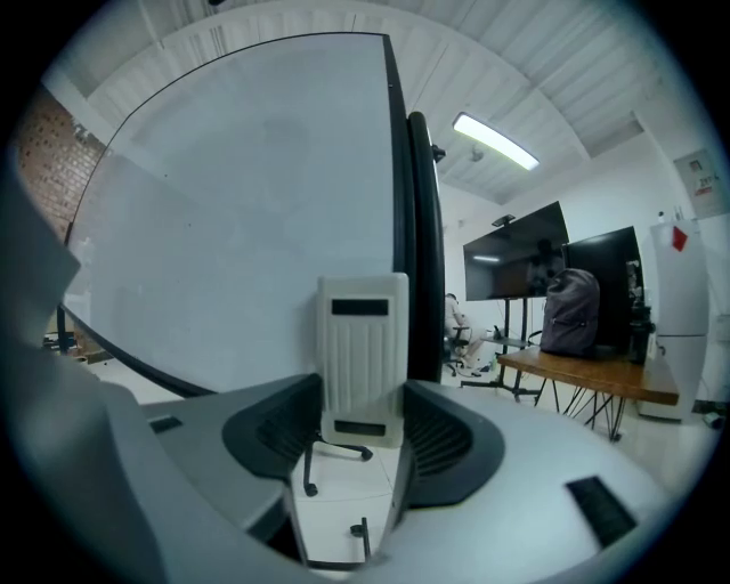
Prompt: how far away is the surface at <507, 209> from the dark screen near <513, 268>
Response: 208.8cm

Prompt: the depth at the surface at <262, 349>?
Response: 12.5cm

Prompt: Please give distance of the surface at <334, 215> from the surface at <487, 217>.
Response: 390.5cm

Prompt: Depth estimate for the dark screen near <513, 268>, please.
Response: 128.6cm

Prompt: Tell me how far it is between the surface at <383, 379> and the surface at <297, 178>.
Response: 17.6cm

Prompt: Depth estimate for the surface at <334, 215>, please.
Response: 13.6cm

